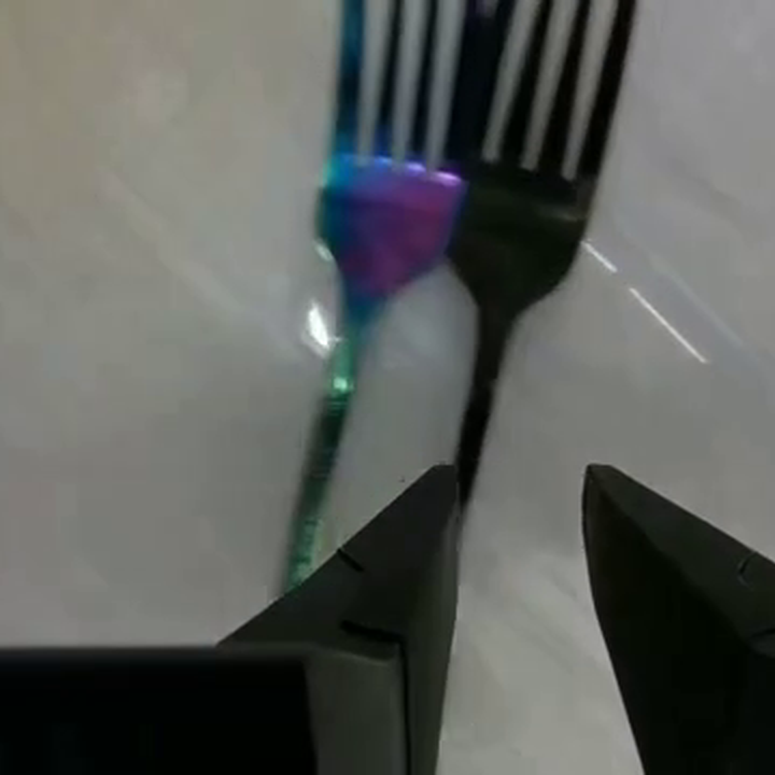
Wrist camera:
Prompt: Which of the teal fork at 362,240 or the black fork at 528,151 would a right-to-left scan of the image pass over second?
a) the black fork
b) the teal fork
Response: b)

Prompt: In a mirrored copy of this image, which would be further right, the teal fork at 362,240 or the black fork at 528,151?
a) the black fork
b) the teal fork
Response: b)

